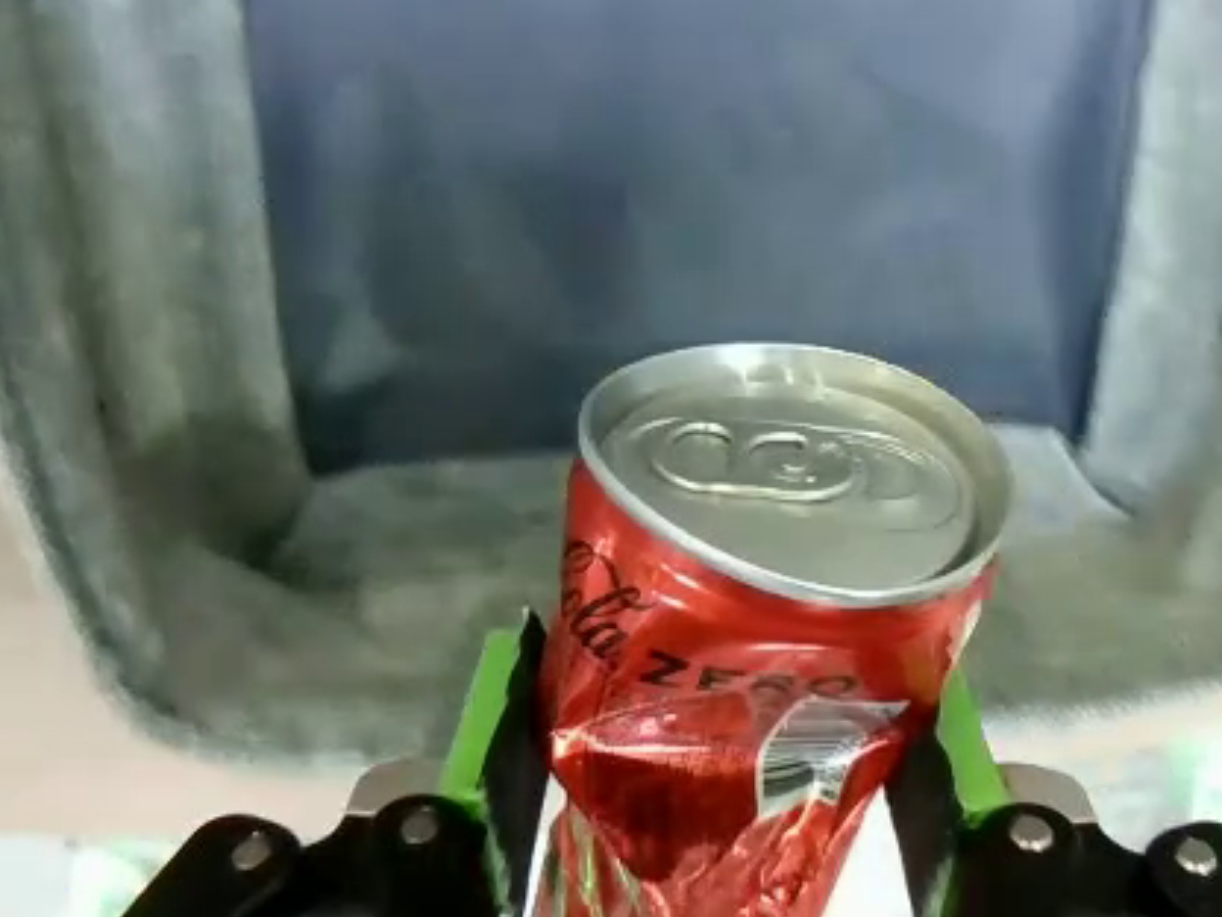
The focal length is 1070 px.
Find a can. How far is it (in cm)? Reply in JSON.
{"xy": [785, 512], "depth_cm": 11.5}
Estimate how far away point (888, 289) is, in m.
0.252
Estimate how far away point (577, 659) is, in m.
0.120
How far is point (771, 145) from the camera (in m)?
0.233
